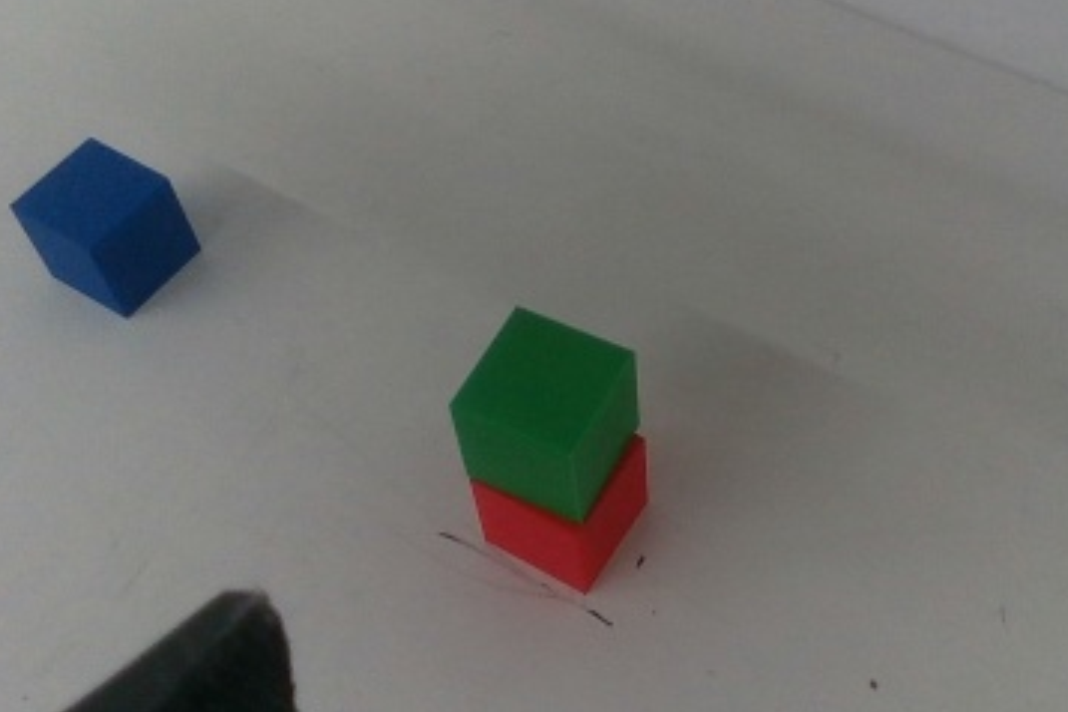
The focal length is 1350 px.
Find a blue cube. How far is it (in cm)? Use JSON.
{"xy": [103, 225], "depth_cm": 59.7}
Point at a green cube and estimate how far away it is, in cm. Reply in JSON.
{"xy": [545, 408], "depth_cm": 47.0}
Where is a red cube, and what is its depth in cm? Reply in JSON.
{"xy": [575, 548], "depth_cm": 51.3}
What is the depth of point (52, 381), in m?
0.614
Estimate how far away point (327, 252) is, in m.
0.651
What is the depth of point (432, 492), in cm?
56.9
